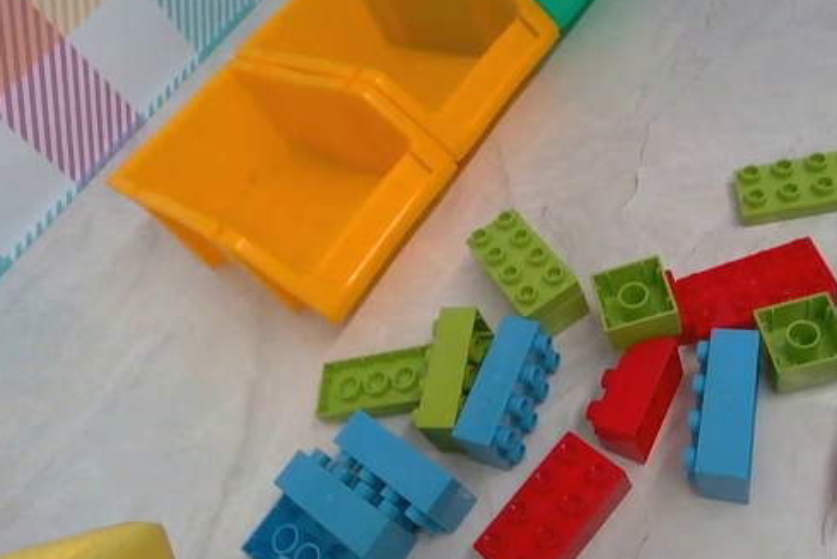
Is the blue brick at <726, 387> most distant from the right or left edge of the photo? left
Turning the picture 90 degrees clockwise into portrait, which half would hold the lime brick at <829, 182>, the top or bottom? bottom
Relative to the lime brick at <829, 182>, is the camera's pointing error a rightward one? no
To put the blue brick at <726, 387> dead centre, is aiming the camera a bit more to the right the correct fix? yes
